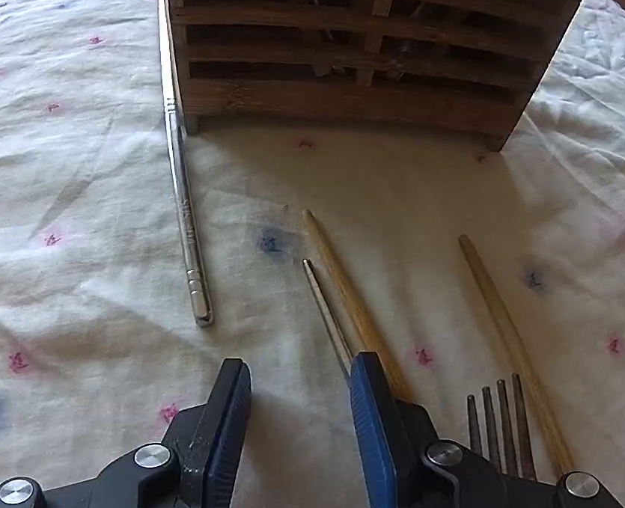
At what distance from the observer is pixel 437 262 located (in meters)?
0.158

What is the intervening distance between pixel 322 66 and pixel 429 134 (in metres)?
0.060

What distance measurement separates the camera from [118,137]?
172 millimetres

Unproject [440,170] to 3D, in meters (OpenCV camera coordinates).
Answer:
(0.052, -0.034, 0.182)

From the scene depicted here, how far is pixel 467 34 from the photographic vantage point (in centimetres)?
14.5

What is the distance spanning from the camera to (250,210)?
159 millimetres

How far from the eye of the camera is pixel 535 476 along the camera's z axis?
120mm

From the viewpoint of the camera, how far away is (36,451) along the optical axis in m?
0.106

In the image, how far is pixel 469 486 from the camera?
0.226 feet

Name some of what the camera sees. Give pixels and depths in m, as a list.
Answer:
- metal chopstick (178,170): 0.162 m
- wooden slatted utensil holder (362,8): 0.137 m
- fork (505,420): 0.128 m

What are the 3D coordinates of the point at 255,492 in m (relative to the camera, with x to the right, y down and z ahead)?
(-0.015, 0.063, 0.111)

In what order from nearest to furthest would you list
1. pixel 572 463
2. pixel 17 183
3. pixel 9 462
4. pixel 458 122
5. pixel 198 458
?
pixel 198 458, pixel 9 462, pixel 572 463, pixel 17 183, pixel 458 122

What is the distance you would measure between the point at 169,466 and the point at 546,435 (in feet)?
0.382

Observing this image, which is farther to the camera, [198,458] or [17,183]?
[17,183]

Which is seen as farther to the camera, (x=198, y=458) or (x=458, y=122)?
(x=458, y=122)

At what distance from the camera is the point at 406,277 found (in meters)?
0.153

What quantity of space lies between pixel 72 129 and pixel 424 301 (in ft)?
0.510

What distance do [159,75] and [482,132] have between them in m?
0.149
